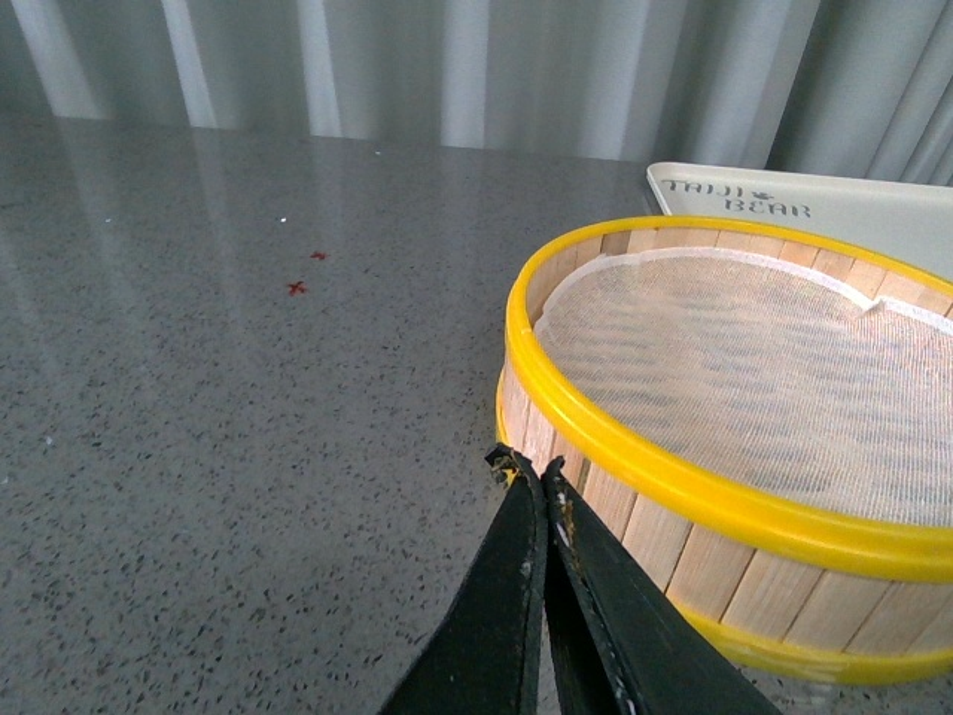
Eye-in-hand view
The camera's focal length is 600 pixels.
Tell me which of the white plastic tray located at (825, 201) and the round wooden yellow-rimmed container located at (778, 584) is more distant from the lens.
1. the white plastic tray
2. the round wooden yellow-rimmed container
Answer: 1. the white plastic tray
